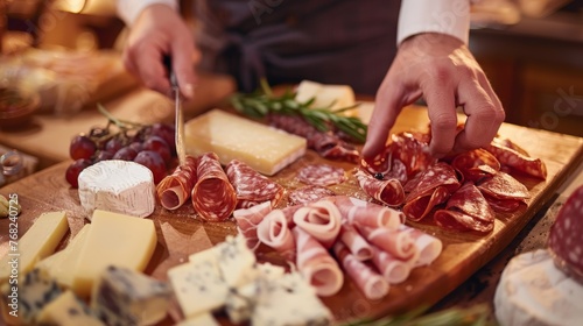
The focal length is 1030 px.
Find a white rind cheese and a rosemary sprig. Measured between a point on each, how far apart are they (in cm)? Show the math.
White rind cheese: pixel (243, 141), depth ≈ 107.9 cm
Rosemary sprig: pixel (299, 108), depth ≈ 115.5 cm
Offset in the image plane ≈ 7.1 cm
Depth offset = 115.5 − 107.9 = 7.6 cm
Straight-line distance = √(offset in the image plane² + depth offset²) = √(7.1² + 7.6²) = 10.4 cm
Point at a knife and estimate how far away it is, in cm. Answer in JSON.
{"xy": [177, 113], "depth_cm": 105.7}
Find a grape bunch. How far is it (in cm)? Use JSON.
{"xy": [124, 148], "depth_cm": 103.8}
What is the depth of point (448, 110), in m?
0.960
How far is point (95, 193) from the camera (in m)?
0.938
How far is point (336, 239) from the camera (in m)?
0.887
